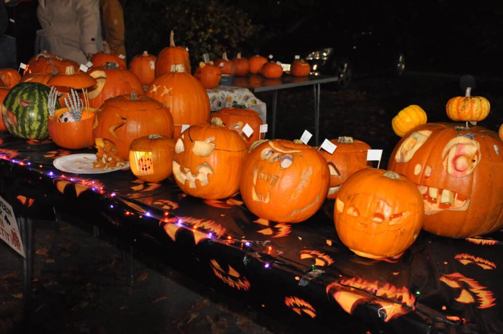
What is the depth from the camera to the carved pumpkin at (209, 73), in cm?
456.6
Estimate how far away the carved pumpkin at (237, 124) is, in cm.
230.7
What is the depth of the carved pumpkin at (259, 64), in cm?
636.7
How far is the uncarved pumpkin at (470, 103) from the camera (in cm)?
153.7
